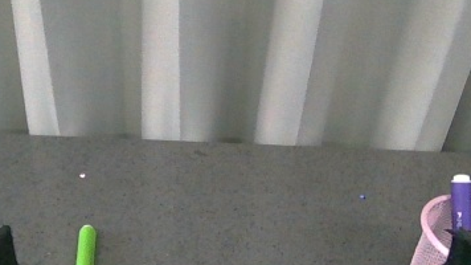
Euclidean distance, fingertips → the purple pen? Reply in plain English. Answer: Distance is 0.369 m.
